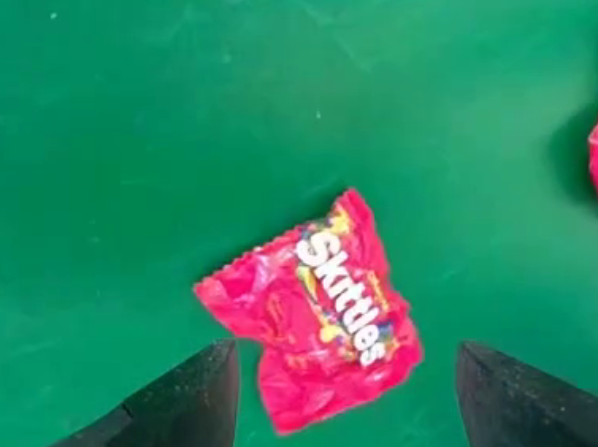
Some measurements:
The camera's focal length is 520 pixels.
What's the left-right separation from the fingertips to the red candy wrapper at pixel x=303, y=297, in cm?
left by 1.0 cm
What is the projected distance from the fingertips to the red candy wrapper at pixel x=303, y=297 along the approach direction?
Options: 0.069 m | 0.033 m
0.069 m
